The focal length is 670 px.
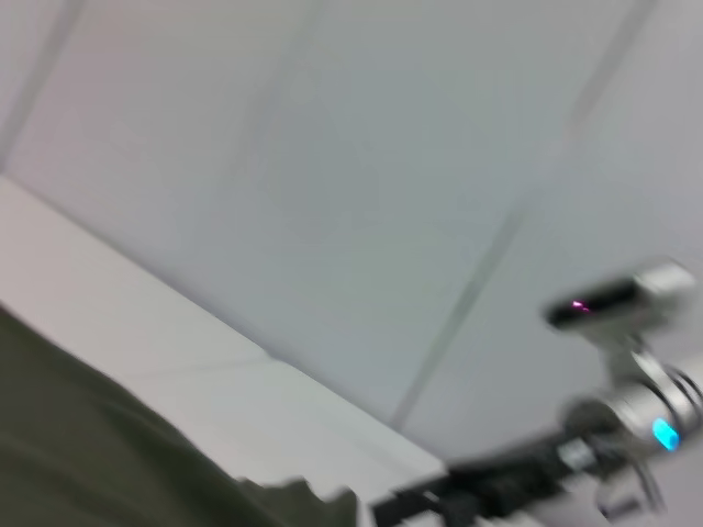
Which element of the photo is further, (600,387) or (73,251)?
(73,251)

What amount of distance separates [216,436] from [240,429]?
0.120ft

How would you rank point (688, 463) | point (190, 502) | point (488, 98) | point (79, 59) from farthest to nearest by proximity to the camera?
point (79, 59), point (488, 98), point (688, 463), point (190, 502)

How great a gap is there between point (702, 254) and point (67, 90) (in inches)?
35.85

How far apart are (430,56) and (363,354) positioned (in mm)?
385

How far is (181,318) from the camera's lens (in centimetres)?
83.4

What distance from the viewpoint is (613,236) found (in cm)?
75.1

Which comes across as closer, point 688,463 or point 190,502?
point 190,502

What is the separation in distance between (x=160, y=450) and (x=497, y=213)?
485 millimetres

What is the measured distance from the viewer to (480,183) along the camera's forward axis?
2.651 feet

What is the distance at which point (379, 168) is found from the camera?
0.857 meters

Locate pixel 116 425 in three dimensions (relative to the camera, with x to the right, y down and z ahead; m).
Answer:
(-0.171, 0.118, 0.506)

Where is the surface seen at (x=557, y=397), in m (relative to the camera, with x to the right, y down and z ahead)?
(0.240, 0.147, 0.760)

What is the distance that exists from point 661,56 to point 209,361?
0.604 m

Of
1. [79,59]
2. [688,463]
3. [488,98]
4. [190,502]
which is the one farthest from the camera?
[79,59]

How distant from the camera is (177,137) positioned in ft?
3.183

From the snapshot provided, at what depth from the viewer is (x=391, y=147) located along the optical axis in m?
0.853

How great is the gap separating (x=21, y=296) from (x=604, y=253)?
61.5 cm

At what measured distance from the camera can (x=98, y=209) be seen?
100.8cm

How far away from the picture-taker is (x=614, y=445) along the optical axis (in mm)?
477

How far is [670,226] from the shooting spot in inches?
28.76

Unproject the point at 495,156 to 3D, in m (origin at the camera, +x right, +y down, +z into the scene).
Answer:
(0.181, -0.134, 0.804)

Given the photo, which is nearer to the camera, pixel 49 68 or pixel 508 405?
pixel 508 405
